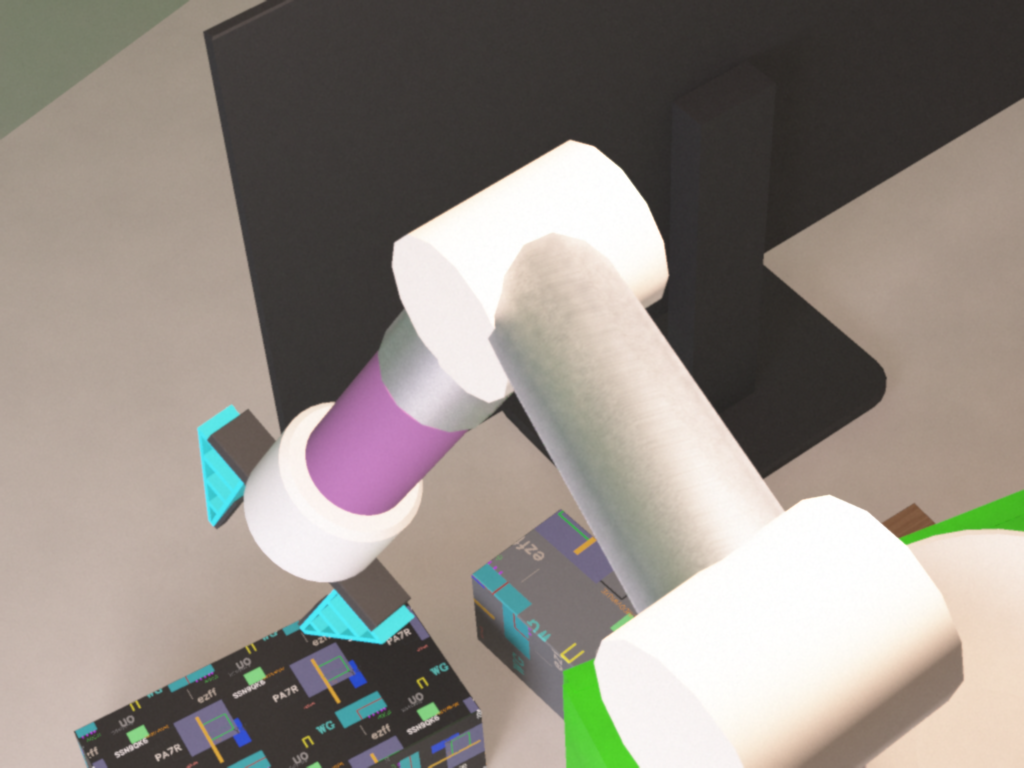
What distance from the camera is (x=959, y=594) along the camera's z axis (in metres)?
1.068

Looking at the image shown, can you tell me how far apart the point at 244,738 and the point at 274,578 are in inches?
6.68

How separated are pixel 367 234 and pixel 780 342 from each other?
42.1 cm

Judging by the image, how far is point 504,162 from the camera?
115.4cm

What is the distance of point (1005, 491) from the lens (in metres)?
1.374

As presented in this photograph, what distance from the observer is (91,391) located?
1.460 m

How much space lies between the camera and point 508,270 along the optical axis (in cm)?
66.8

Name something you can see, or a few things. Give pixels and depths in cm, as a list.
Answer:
- monitor [625, 83]: 117.7 cm

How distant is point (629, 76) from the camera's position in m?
1.175

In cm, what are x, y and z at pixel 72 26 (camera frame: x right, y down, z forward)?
(-60.8, -49.5, 297.9)

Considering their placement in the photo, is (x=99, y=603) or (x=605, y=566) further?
(x=99, y=603)

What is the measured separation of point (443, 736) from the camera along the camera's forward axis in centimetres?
120.5

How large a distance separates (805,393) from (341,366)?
0.378 metres

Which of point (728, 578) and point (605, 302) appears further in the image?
point (605, 302)

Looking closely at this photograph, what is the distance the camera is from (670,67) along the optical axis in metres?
1.193

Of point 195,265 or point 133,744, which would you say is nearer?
point 133,744

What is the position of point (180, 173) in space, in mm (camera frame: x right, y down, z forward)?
(-246, -156, 1596)

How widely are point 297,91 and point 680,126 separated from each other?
277 millimetres
